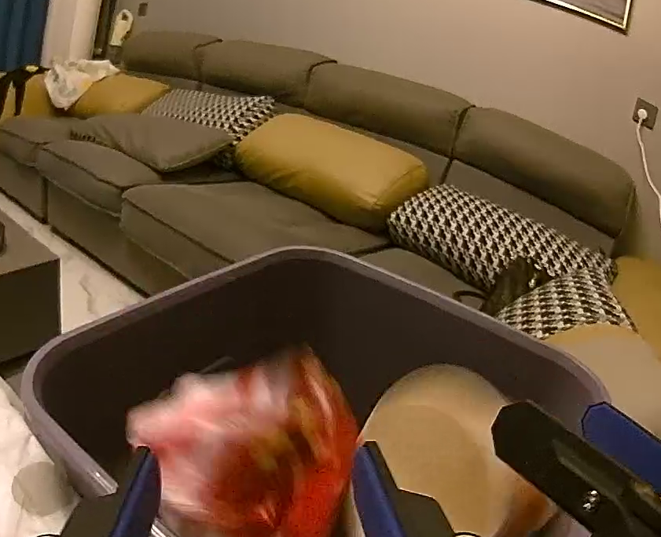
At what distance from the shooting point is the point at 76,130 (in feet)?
5.613

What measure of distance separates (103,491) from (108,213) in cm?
145.8

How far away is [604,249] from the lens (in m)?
1.391

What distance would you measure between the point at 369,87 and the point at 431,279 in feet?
2.856

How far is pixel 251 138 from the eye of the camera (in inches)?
66.32

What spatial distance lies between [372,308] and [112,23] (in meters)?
3.243

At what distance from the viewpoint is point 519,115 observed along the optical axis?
1.621m

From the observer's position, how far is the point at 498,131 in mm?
1514

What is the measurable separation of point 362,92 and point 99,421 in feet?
5.615

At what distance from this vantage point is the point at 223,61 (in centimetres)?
204.4

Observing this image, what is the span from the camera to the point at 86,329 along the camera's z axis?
0.198 m

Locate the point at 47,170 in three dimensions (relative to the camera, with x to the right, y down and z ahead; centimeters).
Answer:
(-105.6, -41.2, 157.9)

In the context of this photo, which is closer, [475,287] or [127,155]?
[475,287]

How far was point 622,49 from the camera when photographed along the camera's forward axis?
1354 mm

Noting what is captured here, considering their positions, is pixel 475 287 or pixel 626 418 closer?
pixel 626 418

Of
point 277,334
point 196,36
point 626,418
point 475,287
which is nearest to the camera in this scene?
point 626,418

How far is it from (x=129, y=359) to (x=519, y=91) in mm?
1756

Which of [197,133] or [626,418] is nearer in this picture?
[626,418]

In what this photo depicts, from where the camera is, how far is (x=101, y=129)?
1.654 meters

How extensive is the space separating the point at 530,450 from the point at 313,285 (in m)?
0.226

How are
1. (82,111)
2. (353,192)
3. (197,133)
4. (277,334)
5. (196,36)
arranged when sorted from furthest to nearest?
1. (196,36)
2. (82,111)
3. (197,133)
4. (353,192)
5. (277,334)

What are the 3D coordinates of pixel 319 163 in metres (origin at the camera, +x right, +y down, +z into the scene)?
(-0.030, -0.342, 1.537)

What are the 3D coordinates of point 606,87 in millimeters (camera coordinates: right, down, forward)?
(1003, -676, 1426)
